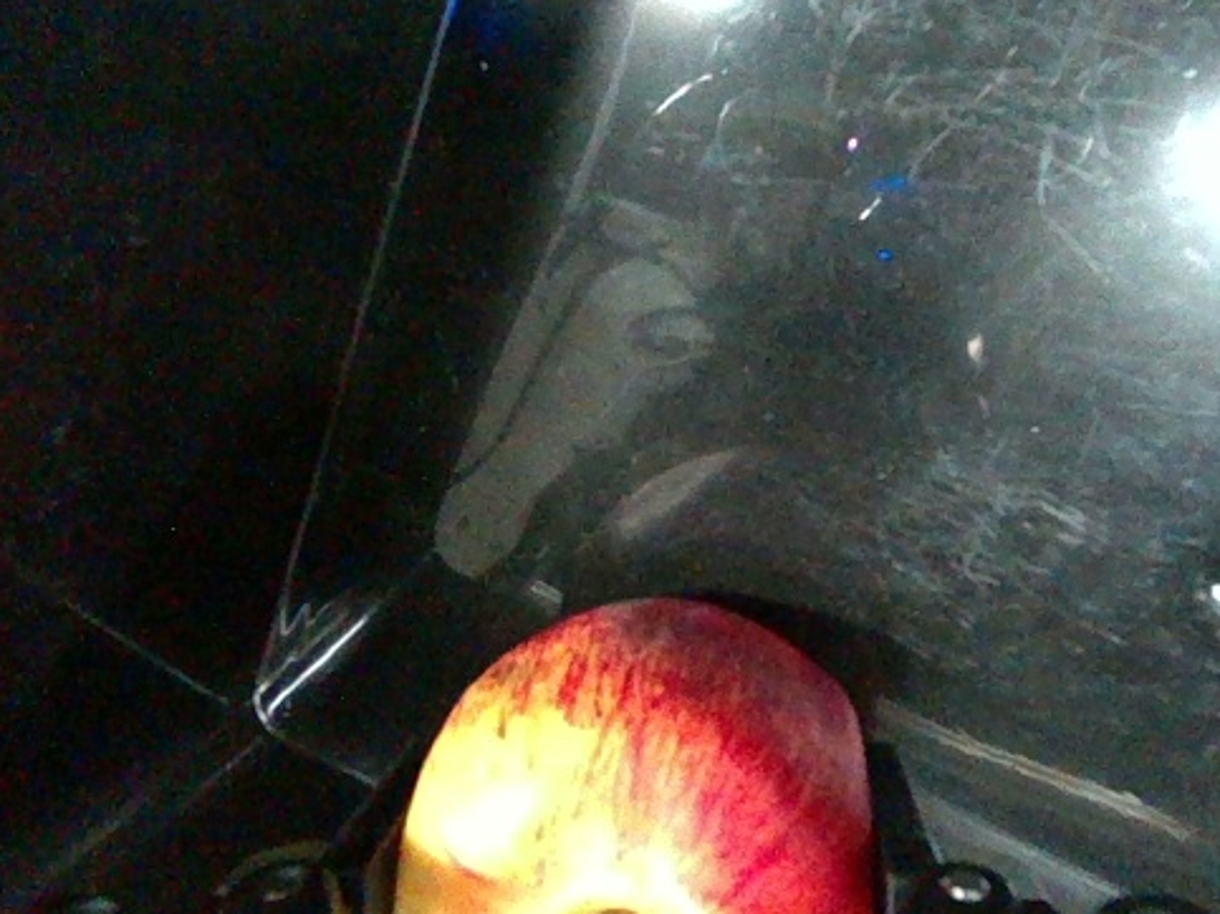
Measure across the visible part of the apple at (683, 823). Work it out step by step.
Physical span ≈ 6.2 cm
Edge pixels: (405, 823), (870, 823)
Span in pixels = 870 - 405 = 465 px
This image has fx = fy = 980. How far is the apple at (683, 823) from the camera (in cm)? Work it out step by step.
Distance = focal length · physical span / span in pixels = 980 · 6.2 / 465 = 13.1 cm
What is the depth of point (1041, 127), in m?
0.139
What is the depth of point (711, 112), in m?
0.149
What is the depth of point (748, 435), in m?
0.162
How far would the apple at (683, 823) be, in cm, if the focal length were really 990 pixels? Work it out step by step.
Distance = focal length · physical span / span in pixels = 990 · 6.2 / 465 = 13.2 cm
